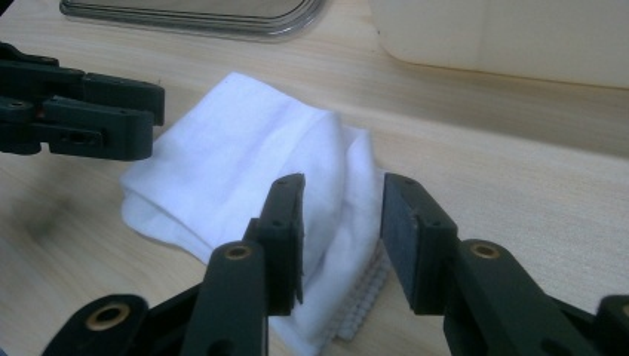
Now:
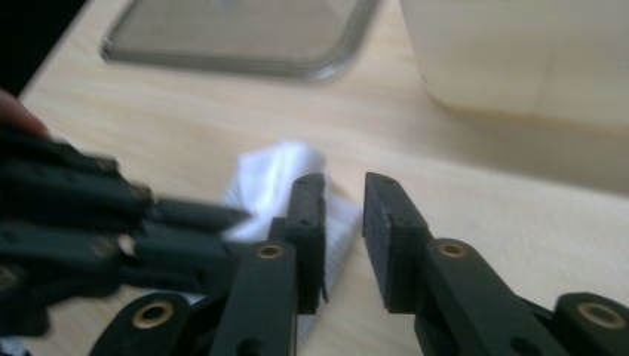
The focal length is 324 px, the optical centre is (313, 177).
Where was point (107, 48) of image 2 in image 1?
[67, 1]
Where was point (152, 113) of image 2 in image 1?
[111, 68]
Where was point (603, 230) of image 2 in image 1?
[529, 171]
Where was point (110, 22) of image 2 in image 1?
out of view
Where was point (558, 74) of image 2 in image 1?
[495, 18]
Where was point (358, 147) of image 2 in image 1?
[314, 99]
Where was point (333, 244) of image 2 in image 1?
hidden
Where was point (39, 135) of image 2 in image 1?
moved
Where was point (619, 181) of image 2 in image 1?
[547, 128]
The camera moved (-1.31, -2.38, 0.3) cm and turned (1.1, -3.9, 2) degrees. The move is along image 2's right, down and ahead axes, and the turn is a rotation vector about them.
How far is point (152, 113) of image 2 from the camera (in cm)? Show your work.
In image 1: (111, 68)
Lens distortion: small
Without the rotation = (111, 68) rotated by (-1.1, 3.9, -2) degrees = (138, 85)
Shift in y = 85 - 113 = -28 px
Pixels from centre = 85 - 177 = -92 px
Depth = (focal length * move down - pixels from centre * move ahead) / shift = (324 * (-2.38) - (-92) * 0.3) / (-28) = (-771.12 - (-27.6)) / (-28) = -743.52 / (-28) = 26.6 cm
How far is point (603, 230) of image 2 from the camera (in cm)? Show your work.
In image 1: (529, 171)
Lens distortion: small
Without the rotation = (529, 171) rotated by (-1.1, 3.9, -2) degrees = (562, 169)
Shift in y = 169 - 230 = -61 px
Pixels from centre = 169 - 177 = -8 px
Depth = (focal length * move down - pixels from centre * move ahead) / shift = (324 * (-2.38) - (-8) * 0.3) / (-61) = (-771.12 - (-2.4)) / (-61) = -768.72 / (-61) = 12.6 cm
